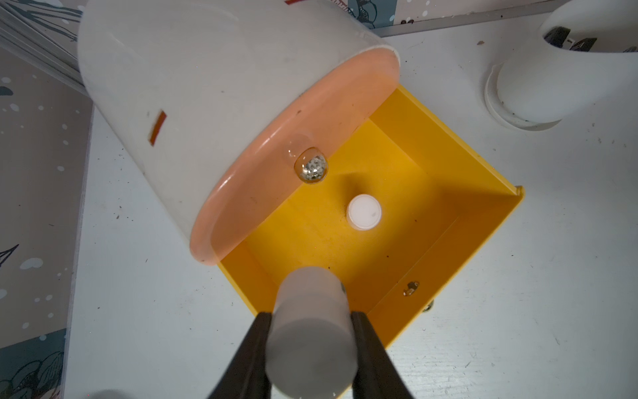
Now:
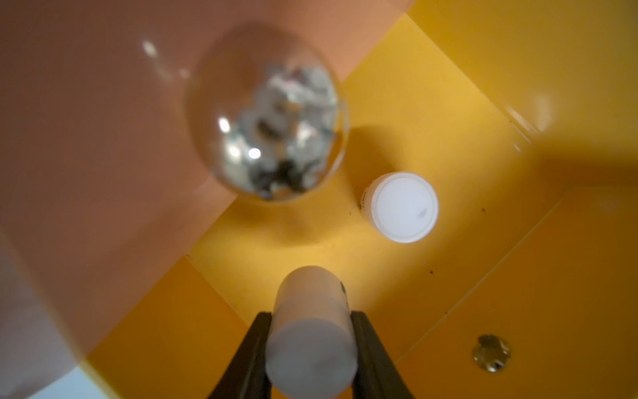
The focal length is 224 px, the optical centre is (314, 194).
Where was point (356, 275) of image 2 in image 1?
[343, 255]
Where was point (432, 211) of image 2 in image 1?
[379, 213]
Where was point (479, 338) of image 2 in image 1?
[408, 284]
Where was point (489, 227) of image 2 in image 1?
[418, 229]
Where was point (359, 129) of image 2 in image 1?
[347, 174]
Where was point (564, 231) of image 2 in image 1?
[455, 230]
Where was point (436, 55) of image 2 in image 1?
[385, 139]
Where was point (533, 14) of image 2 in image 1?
[414, 129]
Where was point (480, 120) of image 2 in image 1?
[410, 172]
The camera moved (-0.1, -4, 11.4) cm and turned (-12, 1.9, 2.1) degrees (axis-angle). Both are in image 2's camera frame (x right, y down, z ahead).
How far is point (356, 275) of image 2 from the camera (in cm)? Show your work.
In image 1: (343, 255)
Lens distortion: small
Corrected for the turn = (343, 255) rotated by (12, -1.9, -2.1) degrees = (336, 206)
Disparity in y = 206 − 275 = -69 px
Pixels from centre = 206 − 194 = 12 px
Depth = (focal length × move down − pixels from centre × move ahead) / disparity = (224 × (-4) − 12 × 11.4) / (-69) = (-896 − 136.8) / (-69) = -1032.8 / (-69) = 15.0 cm
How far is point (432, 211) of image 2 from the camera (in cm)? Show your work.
In image 1: (379, 213)
Lens distortion: small
Corrected for the turn = (379, 213) rotated by (12, -1.9, -2.1) degrees = (371, 164)
Disparity in x = 371 − 432 = -61 px
Pixels from centre = 371 − 314 = 57 px
Depth = (focal length × move right − pixels from centre × move ahead) / disparity = (224 × (-0.1) − 57 × 11.4) / (-61) = (-22.4 − 649.8) / (-61) = -672.2 / (-61) = 11.0 cm
